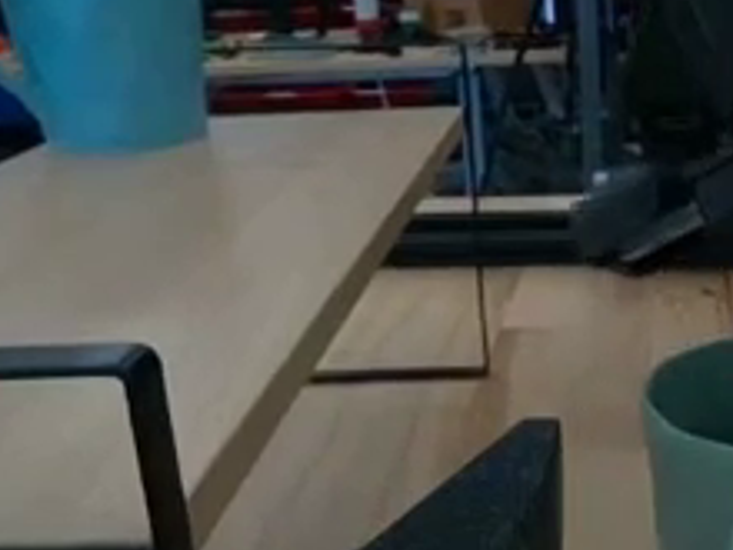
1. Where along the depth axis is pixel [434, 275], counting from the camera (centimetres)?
Approximately 78.4 cm
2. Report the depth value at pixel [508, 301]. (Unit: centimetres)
Approximately 68.9 cm
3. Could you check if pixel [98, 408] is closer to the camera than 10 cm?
No
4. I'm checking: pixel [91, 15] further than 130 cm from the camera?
No
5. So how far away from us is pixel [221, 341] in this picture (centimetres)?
Approximately 29.8 cm
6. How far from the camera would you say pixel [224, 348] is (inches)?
Approximately 11.5 in
